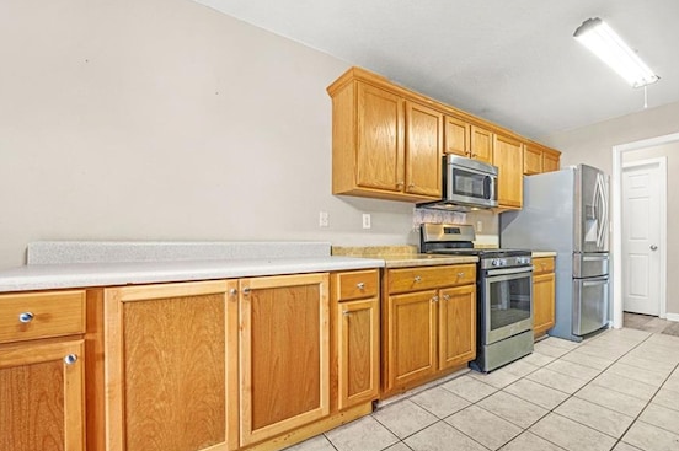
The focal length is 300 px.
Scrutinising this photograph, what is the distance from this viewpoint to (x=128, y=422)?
114 cm

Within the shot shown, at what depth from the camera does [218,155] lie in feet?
6.48

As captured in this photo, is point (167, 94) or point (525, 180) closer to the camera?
point (167, 94)

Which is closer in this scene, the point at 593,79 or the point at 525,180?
the point at 593,79

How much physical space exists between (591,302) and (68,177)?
14.5ft

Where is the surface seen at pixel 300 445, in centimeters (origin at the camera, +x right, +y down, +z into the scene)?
(-19, 112, 151)

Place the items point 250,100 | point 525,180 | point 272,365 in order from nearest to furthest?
point 272,365 < point 250,100 < point 525,180

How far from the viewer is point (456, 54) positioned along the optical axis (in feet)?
7.92

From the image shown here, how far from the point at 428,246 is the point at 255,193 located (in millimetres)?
1647

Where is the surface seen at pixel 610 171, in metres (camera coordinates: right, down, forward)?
(3.24, -0.64, 3.52)

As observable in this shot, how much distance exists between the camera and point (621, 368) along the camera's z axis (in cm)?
229

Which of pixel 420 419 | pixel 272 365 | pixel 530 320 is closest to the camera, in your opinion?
pixel 272 365

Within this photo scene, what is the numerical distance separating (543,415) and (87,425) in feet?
7.21

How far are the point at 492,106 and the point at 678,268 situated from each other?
130 inches

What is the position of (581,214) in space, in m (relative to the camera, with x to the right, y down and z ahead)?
(2.51, -0.11, 3.05)

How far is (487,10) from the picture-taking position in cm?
196

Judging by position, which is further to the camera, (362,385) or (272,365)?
(362,385)

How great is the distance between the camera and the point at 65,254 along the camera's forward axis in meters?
1.52

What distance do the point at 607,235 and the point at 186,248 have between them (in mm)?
4267

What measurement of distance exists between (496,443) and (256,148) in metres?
2.21

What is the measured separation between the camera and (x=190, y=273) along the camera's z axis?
1.24 meters

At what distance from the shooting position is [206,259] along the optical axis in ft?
5.90

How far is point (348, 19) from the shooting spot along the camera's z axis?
206 centimetres
